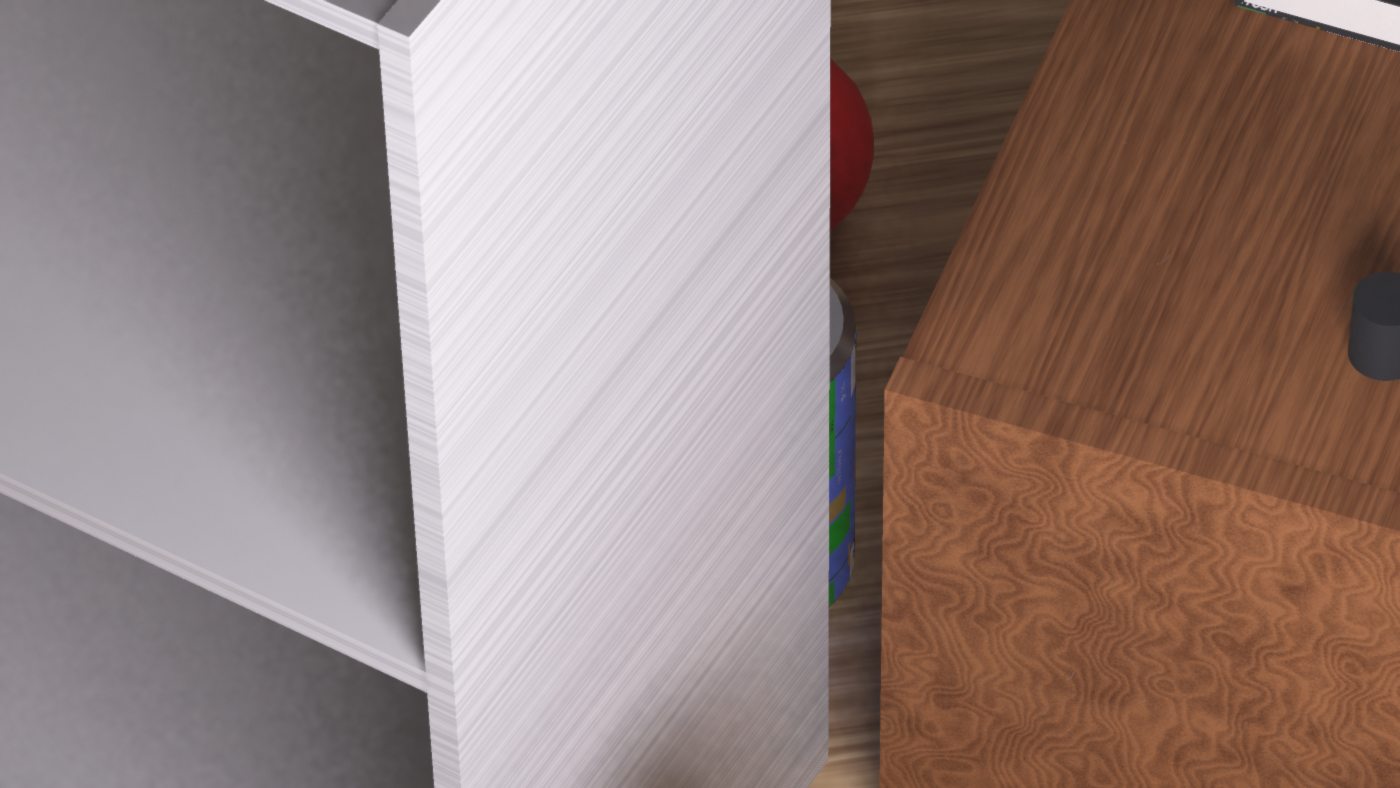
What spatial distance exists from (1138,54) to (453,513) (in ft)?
1.176

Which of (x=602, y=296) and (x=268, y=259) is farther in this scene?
(x=268, y=259)

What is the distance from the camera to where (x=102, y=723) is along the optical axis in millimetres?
2057

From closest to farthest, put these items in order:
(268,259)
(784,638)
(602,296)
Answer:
(602,296), (268,259), (784,638)

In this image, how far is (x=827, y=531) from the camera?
1965 millimetres

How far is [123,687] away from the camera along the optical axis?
2066 millimetres

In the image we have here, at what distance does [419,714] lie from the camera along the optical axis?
6.750ft

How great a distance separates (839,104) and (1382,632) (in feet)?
1.227

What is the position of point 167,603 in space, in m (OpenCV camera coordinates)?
(-0.175, 0.069, 2.089)

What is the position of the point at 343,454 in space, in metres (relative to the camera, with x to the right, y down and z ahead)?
(-0.101, 0.017, 1.795)

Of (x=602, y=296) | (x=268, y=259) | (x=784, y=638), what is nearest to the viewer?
(x=602, y=296)

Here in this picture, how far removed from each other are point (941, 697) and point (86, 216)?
12.31 inches

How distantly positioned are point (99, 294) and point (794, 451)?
220mm

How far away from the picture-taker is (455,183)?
160.6 cm

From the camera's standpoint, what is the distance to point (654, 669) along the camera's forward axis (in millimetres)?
1876

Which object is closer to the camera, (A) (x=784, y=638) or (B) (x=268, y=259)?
(B) (x=268, y=259)

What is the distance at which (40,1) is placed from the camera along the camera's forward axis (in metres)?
1.914

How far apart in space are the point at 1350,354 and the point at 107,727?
0.442 meters

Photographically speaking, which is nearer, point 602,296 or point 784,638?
point 602,296

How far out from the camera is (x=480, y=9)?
5.176 feet

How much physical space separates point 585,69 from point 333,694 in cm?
45.9

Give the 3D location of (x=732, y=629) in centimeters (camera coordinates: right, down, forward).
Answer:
(1.0, 7.1, 192.3)

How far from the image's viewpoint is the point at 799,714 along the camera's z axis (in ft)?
6.596
